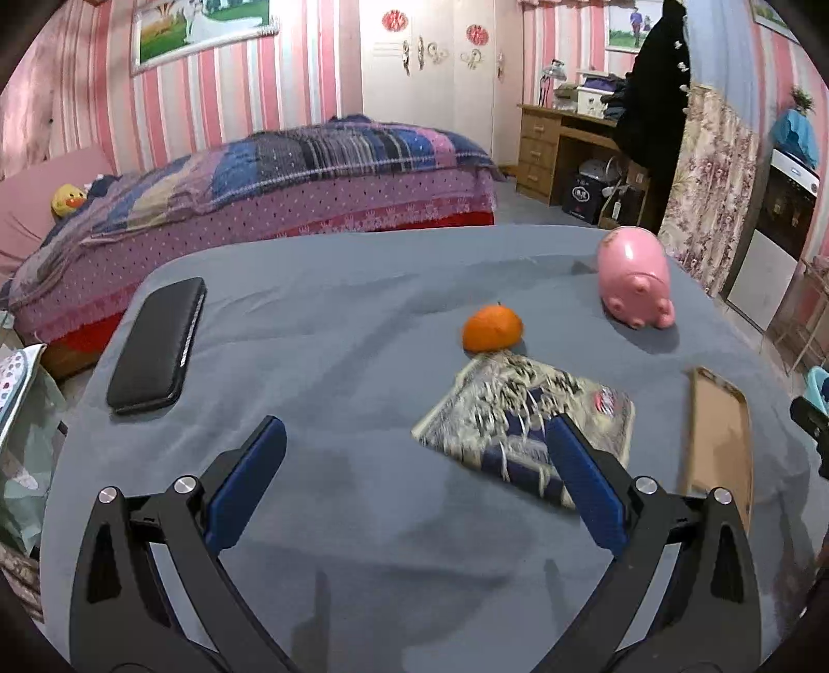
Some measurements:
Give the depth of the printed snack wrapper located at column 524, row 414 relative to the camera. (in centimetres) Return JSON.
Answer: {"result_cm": 17}
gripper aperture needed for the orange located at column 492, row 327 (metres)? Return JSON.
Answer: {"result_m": 0.04}
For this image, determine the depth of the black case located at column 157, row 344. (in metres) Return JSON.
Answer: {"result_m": 0.21}
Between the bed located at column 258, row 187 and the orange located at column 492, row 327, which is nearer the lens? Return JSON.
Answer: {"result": "orange"}
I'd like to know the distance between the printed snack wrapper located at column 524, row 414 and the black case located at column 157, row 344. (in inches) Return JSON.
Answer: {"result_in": 11}
